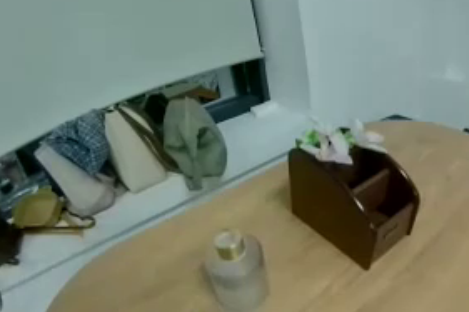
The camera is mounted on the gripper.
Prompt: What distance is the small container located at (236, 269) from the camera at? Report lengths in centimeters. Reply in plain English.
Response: The range from the camera to the small container located at (236, 269) is 24.7 centimeters.

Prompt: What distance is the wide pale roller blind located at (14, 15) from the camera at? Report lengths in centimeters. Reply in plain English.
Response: The range from the camera to the wide pale roller blind located at (14, 15) is 53.3 centimeters.

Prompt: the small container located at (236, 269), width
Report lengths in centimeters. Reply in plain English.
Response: From the image, the width of the small container located at (236, 269) is estimated at 5.9 centimeters.

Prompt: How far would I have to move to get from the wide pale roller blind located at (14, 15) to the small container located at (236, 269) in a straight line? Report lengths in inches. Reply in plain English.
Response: The estimated distance from the small container located at (236, 269) to the wide pale roller blind located at (14, 15) is 34.9 inches.

